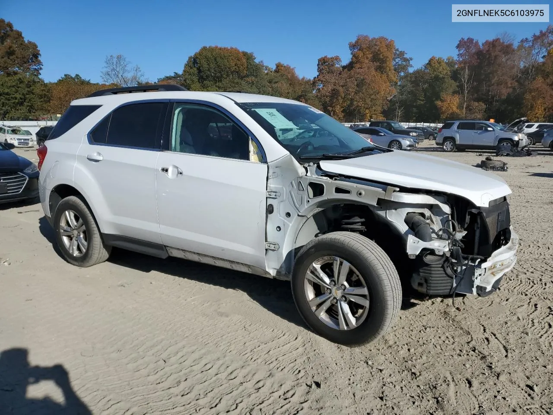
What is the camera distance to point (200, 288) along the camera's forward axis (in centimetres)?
441

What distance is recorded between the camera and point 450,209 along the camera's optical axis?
10.5 ft

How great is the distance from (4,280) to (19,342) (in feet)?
5.15

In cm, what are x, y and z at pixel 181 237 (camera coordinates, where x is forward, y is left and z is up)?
(393, 87, -28)

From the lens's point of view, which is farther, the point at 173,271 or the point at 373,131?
the point at 373,131

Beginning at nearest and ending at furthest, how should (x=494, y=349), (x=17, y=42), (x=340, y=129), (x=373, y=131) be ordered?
(x=494, y=349), (x=340, y=129), (x=373, y=131), (x=17, y=42)

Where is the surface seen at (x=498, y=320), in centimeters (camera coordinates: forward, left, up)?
(363, -189, -96)

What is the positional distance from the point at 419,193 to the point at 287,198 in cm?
100

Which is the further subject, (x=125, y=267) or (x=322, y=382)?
(x=125, y=267)

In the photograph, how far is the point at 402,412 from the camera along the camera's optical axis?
8.47ft

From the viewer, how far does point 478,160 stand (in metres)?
18.4

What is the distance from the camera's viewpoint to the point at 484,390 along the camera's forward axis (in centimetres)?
276

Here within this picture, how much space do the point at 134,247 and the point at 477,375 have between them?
129 inches

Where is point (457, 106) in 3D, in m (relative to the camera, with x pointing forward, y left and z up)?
(54.81, -23.18, 12.85)

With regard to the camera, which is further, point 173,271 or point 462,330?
point 173,271

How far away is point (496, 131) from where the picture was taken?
22031 millimetres

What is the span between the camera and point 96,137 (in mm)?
4609

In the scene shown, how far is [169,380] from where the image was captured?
2924 millimetres

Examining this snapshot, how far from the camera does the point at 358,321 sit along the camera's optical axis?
10.3ft

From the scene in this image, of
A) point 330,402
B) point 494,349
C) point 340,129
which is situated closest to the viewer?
point 330,402

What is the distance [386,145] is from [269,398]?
2167 centimetres

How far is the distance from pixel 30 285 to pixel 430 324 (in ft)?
13.0

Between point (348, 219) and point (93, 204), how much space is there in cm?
273
